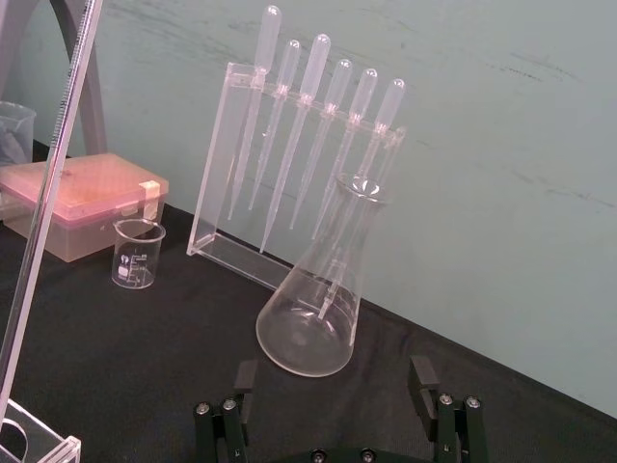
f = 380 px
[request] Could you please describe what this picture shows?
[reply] A robotic gripper faces a black-covered surface holding a clear flask, a rack of plastic pipettes, a small beaker and a box with a pinkish lid, with a pale wall behind them.
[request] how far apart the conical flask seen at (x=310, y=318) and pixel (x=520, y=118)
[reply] 437 millimetres
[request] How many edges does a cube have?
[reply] A cube has twelve edges.
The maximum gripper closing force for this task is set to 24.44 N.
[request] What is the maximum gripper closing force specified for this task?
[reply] 24.44 N
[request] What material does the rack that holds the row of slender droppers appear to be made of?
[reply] It appears to be made of clear plastic, possibly acrylic.
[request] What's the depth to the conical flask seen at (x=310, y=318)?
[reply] 300 millimetres
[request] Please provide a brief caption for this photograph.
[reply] Laboratory items on a black surface
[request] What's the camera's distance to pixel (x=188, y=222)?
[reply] 443 millimetres
